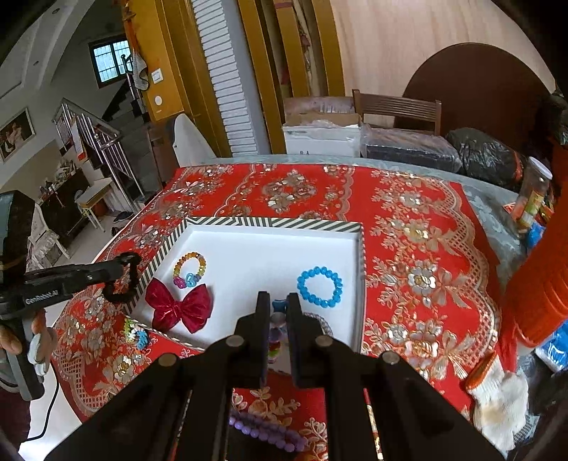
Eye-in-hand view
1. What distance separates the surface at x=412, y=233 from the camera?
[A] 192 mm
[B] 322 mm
B
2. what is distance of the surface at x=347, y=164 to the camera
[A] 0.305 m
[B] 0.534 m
B
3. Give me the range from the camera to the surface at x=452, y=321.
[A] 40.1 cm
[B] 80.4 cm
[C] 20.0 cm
C
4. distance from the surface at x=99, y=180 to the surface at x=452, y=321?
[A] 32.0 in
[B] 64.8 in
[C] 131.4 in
C
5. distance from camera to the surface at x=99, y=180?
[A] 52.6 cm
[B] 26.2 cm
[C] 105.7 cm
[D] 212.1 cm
D
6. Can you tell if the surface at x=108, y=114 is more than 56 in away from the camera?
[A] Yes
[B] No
A
